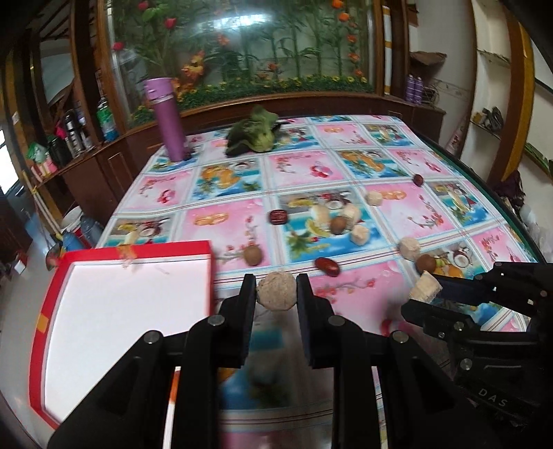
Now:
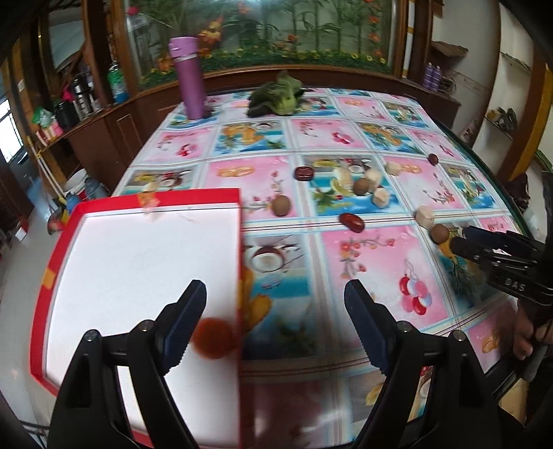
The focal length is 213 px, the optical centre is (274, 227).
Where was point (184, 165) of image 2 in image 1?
[163, 213]
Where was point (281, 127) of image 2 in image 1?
[259, 165]
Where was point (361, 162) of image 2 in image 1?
[339, 197]
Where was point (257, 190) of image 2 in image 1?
[231, 238]
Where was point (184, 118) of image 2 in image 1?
[166, 161]
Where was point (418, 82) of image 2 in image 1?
[401, 96]
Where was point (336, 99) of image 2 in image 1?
[315, 128]
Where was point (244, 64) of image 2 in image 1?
[227, 97]
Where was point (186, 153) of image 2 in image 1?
[165, 199]
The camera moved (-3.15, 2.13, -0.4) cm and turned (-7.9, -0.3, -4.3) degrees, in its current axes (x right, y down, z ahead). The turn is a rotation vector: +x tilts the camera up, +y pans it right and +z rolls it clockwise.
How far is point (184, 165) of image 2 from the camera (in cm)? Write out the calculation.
Match in image 1: (163, 213)
Lens distortion: too large to triangulate
Depth by eye ≈ 32.1 cm
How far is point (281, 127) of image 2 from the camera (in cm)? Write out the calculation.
Match in image 1: (259, 165)
Lens distortion: too large to triangulate
Depth by eye ≈ 38.9 cm
